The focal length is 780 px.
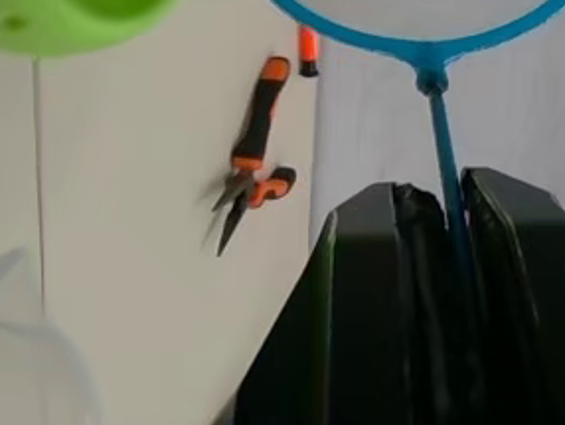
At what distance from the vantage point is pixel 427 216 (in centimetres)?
8.3

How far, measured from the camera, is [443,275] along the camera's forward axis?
0.250 feet

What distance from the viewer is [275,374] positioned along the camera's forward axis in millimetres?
66

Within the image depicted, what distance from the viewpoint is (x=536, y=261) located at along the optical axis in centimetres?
6.8

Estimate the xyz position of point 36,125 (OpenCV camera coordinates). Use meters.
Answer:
(-0.085, -0.031, 0.279)

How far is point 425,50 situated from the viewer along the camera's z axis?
0.140 metres

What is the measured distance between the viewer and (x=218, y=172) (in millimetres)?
472

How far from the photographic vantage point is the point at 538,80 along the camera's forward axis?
58.9cm

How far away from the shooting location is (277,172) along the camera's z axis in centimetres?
57.2

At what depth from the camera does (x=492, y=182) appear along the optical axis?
8.4 centimetres
